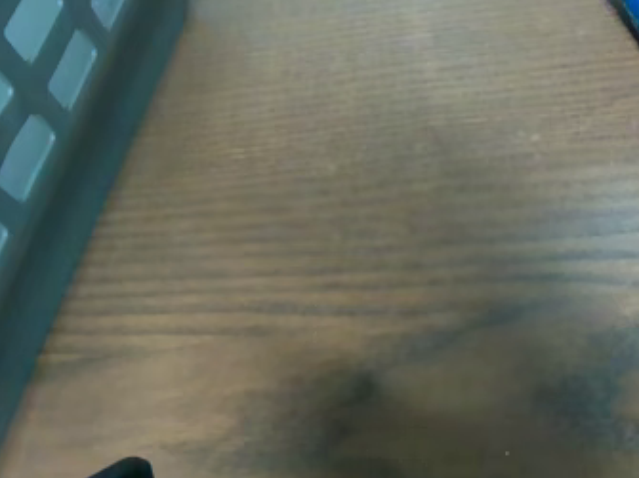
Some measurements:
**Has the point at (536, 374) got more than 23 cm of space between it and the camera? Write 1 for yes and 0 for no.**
0

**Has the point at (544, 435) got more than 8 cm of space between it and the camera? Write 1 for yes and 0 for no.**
1

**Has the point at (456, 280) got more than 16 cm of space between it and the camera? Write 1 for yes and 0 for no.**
1

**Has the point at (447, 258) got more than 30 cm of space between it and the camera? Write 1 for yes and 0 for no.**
0

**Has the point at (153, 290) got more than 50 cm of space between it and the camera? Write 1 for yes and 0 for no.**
0

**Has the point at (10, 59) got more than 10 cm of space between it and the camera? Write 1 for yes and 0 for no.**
1

